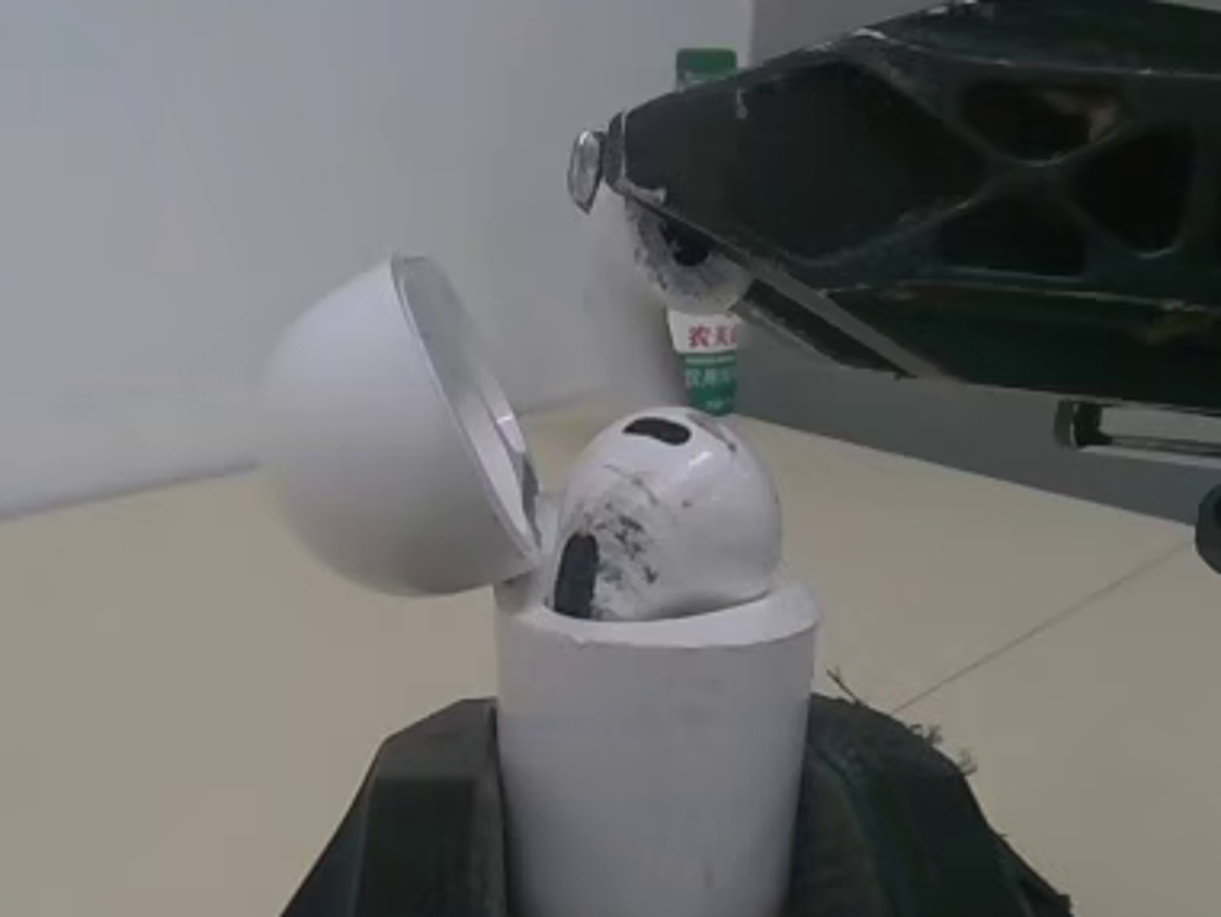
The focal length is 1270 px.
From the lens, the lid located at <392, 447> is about 3 inches away.
